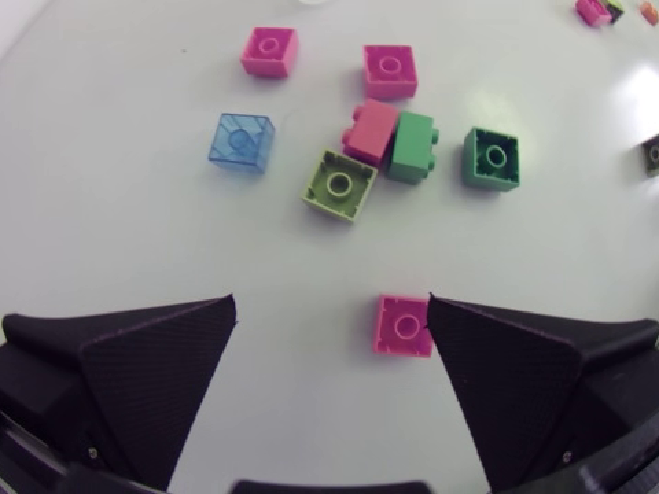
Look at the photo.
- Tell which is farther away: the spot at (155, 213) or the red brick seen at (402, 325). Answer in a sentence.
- Looking at the spot at (155, 213) and the red brick seen at (402, 325), the one further back is the spot at (155, 213).
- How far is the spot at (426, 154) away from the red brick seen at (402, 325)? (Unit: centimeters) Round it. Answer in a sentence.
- A string stretched from the spot at (426, 154) to the red brick seen at (402, 325) would measure 9 centimeters.
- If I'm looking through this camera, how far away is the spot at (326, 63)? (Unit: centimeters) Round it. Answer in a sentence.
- In camera coordinates, the spot at (326, 63) has a depth of 19 centimeters.
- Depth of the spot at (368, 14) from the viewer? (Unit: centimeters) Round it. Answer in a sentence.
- From the viewpoint of this photo, the spot at (368, 14) is 19 centimeters away.
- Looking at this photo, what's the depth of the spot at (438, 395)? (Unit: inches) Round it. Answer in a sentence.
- The spot at (438, 395) is at a depth of 7 inches.
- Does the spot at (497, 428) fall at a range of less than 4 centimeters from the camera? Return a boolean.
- false
